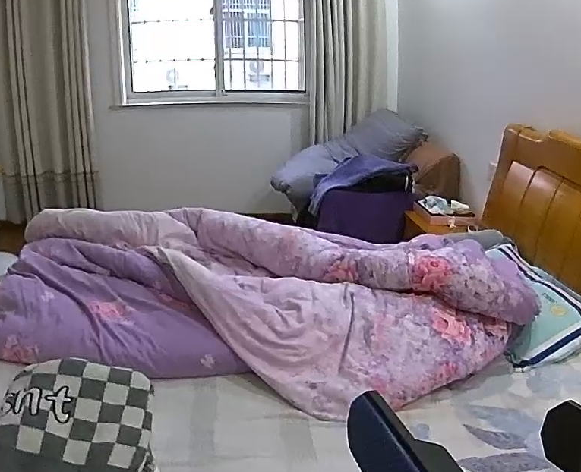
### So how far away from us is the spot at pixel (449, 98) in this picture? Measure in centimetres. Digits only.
269.9

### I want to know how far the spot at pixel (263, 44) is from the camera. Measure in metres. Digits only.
3.376

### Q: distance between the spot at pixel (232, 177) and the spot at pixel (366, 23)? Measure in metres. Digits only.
1.571

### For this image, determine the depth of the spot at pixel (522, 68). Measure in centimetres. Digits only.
190.5

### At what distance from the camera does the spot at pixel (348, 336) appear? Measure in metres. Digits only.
1.146

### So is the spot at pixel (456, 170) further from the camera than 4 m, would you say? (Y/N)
N.

